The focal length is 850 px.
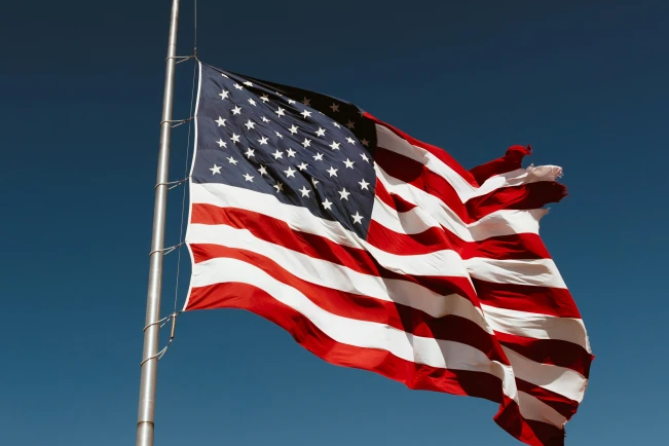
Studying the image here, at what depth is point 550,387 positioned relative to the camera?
1736 cm

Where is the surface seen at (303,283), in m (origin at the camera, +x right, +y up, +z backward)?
(-0.51, -1.00, -14.18)

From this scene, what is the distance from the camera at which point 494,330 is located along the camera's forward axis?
685 inches

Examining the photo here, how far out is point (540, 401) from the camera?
17.3 metres

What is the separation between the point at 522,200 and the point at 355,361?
6409 mm

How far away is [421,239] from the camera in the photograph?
16.9 meters

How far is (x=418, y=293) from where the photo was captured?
1603cm

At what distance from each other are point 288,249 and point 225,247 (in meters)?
1.46

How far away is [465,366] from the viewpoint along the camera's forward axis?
15935 millimetres

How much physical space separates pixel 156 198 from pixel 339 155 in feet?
15.4

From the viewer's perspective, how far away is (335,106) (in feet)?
55.4

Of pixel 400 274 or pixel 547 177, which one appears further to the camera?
pixel 547 177

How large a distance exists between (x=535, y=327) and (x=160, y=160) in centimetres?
876

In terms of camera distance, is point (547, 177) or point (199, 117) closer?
point (199, 117)

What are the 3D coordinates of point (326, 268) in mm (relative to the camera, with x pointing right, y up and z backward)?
(-142, -792, -14722)

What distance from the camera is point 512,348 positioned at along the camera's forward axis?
1746 cm

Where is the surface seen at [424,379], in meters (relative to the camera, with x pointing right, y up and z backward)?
(1.64, -2.85, -15.40)

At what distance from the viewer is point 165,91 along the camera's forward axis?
13.8 m

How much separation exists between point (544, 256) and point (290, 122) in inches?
247

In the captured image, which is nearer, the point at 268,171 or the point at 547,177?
the point at 268,171

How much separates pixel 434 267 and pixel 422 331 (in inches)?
54.1
